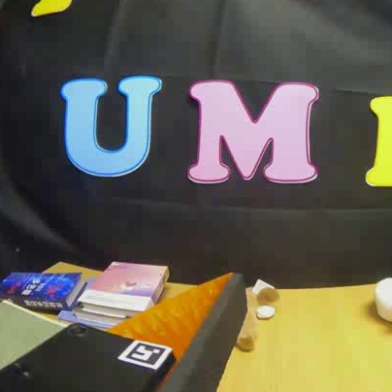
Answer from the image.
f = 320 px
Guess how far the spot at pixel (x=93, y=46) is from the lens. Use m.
Roughly 0.857 m.
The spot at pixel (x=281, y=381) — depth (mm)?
Roughly 461 mm.
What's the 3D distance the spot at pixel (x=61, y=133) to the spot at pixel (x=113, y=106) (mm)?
Roughly 209 mm.
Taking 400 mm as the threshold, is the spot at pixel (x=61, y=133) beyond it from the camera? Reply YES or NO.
YES.
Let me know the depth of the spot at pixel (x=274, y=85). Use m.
Roughly 0.786 m.
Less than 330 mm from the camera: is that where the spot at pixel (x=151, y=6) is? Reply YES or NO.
NO.
